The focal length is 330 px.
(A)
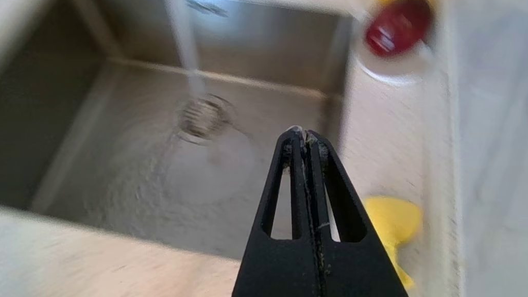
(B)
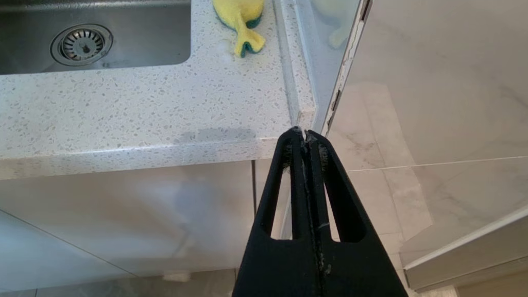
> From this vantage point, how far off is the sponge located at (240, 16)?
Approximately 34.7 centimetres.
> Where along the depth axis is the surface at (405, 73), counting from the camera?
Approximately 21.4 centimetres.
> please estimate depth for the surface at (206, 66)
Approximately 34.1 centimetres.
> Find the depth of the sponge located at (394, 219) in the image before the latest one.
Approximately 33.8 centimetres.
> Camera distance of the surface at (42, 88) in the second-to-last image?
Approximately 54.4 centimetres.
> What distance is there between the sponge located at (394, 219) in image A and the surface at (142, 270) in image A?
Approximately 26.2 centimetres.
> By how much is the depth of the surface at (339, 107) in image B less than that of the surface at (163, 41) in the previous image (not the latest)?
37.9 centimetres.
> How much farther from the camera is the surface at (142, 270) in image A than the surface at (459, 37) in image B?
14.4 centimetres.
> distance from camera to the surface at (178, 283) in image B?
Approximately 101.1 centimetres.
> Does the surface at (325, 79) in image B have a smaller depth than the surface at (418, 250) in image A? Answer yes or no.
Yes.
